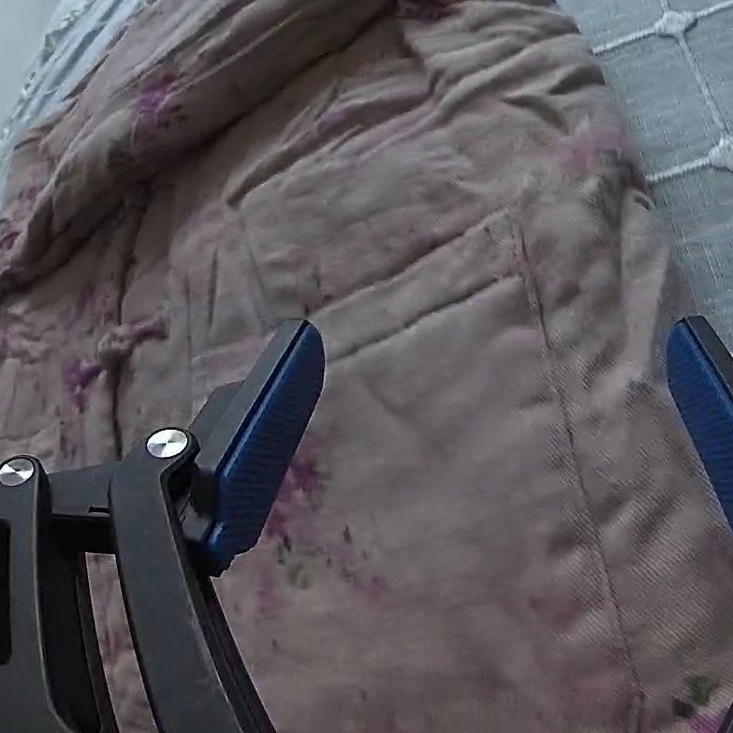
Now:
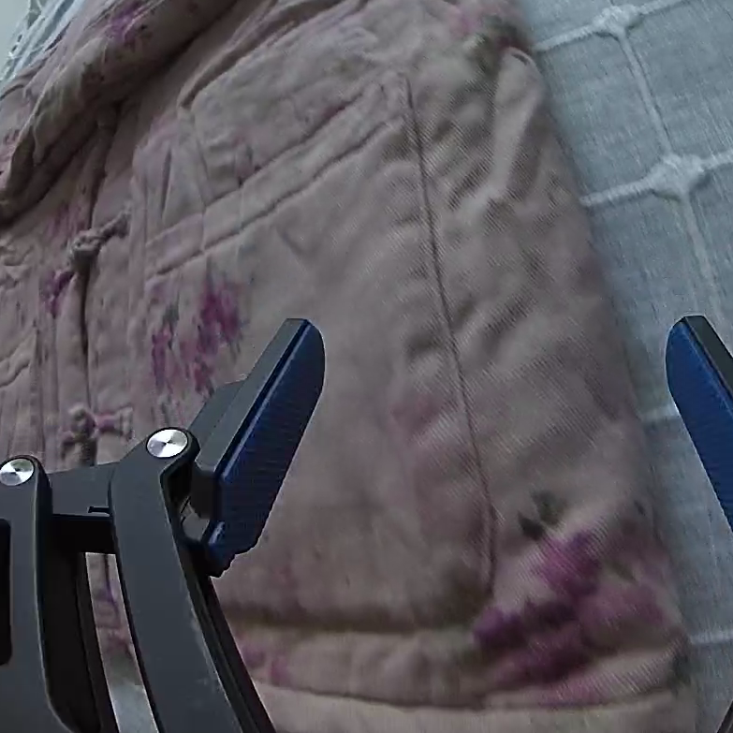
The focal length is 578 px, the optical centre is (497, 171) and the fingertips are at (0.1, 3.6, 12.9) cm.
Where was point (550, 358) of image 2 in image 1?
[701, 550]
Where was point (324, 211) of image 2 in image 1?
[423, 369]
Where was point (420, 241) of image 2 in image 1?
[554, 426]
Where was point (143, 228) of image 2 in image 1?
[187, 339]
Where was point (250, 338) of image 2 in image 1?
[334, 489]
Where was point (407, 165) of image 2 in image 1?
[529, 332]
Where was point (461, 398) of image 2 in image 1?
[608, 592]
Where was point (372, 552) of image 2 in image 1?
[495, 719]
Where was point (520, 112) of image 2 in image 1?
[652, 274]
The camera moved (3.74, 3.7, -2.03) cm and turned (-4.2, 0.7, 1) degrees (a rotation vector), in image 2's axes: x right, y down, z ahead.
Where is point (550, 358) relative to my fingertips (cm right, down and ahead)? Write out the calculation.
Match in image 1: (701, 550)
Lens distortion: too large to triangulate
Depth: about 14.2 cm
Right of the camera: about 1.4 cm
Down from the camera: about 4.8 cm
Offset = (right, down, depth) - fingertips = (1.4, 4.8, 14.2) - (0.1, 3.6, 12.9) = (1.3, 1.2, 1.3) cm
Between the fingers? maybe
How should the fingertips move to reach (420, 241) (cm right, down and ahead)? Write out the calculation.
Match in image 1: (554, 426)
Lens distortion: too large to triangulate
Depth: about 17.5 cm
Right of the camera = (x - centre x) * depth / focal length = (420 - 497) * 17.5 / 578 = -2.3 cm
Down from the camera = (y - centre y) * depth / focal length = (241 - 171) * 17.5 / 578 = 2.1 cm
Offset = (right, down, depth) - fingertips = (-2.3, 2.1, 17.5) - (0.1, 3.6, 12.9) = (-2.4, -1.5, 4.6) cm
Between the fingers? no
